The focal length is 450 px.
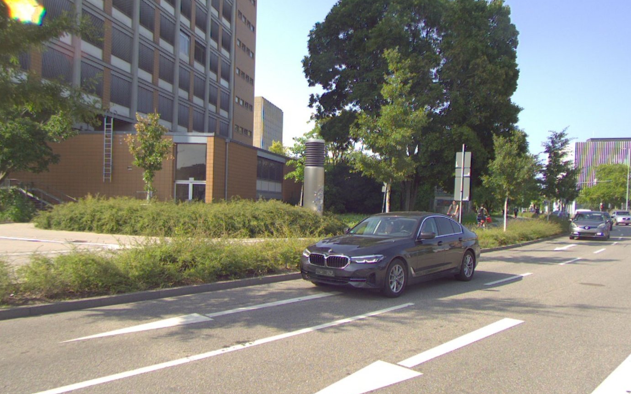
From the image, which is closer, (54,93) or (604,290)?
(54,93)

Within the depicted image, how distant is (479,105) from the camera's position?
38549 mm

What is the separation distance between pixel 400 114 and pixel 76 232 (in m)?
12.7

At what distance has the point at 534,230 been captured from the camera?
25.6 meters

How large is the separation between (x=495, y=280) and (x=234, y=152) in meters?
20.3

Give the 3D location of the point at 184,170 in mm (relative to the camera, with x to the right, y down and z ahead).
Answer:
(-8071, -1556, 27096)

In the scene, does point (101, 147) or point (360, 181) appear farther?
point (360, 181)

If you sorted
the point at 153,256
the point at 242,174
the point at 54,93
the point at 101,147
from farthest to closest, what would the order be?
the point at 242,174 → the point at 101,147 → the point at 153,256 → the point at 54,93

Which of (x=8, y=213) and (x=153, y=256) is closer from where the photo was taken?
(x=153, y=256)

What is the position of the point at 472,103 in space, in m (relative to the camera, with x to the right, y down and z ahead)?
(10.65, -6.15, 32.78)

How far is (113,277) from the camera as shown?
23.7 feet

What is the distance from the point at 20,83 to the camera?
592 centimetres

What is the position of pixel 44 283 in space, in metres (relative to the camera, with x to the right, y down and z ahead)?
(-4.19, 1.30, 6.57)

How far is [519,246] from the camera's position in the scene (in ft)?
67.2

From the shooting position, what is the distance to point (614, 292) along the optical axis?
8.92 meters

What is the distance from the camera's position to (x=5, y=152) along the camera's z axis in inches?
809

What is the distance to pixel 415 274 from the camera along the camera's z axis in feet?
27.8

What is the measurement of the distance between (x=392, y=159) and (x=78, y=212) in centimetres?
1292

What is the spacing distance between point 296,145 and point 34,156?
13704 millimetres

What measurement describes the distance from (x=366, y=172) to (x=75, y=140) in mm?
19877

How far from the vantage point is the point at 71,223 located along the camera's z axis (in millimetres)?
17964

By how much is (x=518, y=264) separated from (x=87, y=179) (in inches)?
919

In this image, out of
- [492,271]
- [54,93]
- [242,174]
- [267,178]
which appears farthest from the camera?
[267,178]
